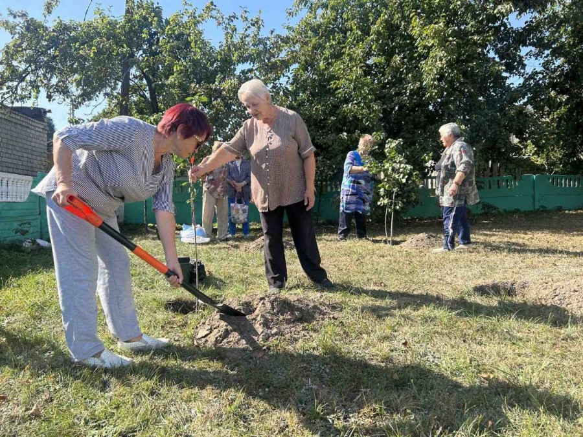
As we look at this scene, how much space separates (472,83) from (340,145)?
3.24 m

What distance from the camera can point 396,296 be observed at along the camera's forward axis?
3.57m

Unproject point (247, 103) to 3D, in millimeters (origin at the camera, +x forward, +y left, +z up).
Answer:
(3264, 357, 927)

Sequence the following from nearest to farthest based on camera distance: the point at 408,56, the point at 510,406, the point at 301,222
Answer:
the point at 510,406
the point at 301,222
the point at 408,56

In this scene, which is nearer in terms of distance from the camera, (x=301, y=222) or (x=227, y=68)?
(x=301, y=222)

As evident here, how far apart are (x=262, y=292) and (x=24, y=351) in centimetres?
182

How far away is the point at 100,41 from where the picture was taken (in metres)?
11.0

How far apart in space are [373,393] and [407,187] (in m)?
7.39

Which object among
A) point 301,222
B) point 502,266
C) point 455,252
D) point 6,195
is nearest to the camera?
point 301,222

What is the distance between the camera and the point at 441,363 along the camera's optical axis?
89.4 inches

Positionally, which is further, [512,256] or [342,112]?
[342,112]

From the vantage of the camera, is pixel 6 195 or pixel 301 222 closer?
pixel 301 222

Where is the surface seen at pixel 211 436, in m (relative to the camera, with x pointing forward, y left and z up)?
(1.72, 0.34, -0.92)

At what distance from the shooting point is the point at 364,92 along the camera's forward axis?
938 centimetres

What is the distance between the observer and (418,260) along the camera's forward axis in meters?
5.18

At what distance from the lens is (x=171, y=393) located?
6.70ft

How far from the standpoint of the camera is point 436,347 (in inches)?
97.3

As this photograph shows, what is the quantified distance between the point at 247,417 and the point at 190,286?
882mm

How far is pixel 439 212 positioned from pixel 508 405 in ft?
34.3

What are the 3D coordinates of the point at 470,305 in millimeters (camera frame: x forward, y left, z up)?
(3236, -1427, -697)

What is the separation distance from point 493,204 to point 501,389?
11.6m

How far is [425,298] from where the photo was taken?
351cm

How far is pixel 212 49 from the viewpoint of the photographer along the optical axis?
37.2 ft
